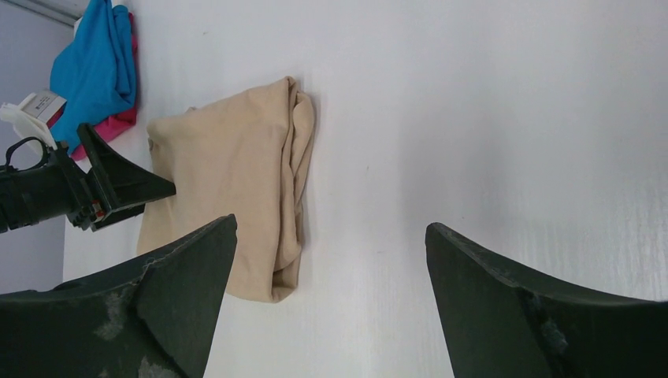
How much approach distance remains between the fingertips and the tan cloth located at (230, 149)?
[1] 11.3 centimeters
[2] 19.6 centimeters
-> 2
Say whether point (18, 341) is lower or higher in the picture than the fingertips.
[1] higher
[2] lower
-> 2
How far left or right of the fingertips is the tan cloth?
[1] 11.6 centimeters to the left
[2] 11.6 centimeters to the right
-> 1
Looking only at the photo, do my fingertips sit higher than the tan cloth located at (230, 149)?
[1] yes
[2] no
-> 2
